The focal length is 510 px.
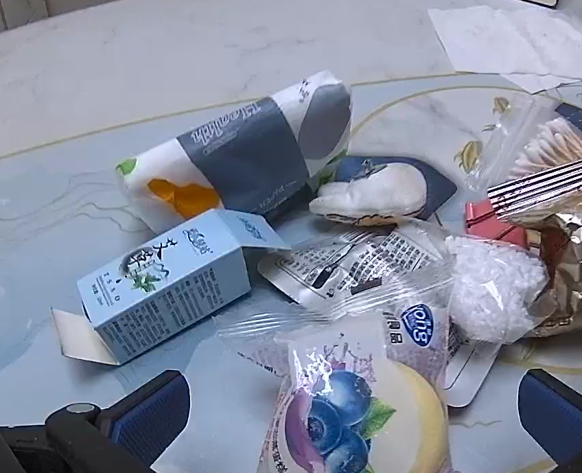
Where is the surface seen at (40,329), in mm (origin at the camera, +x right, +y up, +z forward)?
(-125, -44, 230)

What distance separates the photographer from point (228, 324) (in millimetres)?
226

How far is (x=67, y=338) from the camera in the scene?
0.198 metres

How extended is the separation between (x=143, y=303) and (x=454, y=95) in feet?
0.893

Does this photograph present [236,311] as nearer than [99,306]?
No

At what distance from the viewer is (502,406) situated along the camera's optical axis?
0.611 feet

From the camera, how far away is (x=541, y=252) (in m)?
0.199

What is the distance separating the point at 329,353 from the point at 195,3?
505 mm

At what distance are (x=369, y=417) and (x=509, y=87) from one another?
0.327 meters

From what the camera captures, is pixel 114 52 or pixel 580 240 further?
pixel 114 52

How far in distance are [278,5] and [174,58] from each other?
143 mm

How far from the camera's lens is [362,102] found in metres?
0.352

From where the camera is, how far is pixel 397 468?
0.119m

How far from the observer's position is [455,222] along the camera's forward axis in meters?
0.262

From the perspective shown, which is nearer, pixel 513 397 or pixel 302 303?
pixel 513 397

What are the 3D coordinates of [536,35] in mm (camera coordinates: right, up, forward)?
(234, 201, 435)

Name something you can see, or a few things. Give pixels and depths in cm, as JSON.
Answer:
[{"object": "blueberry pastry packet", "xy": [354, 413], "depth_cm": 12.3}]

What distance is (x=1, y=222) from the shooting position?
28.9 cm
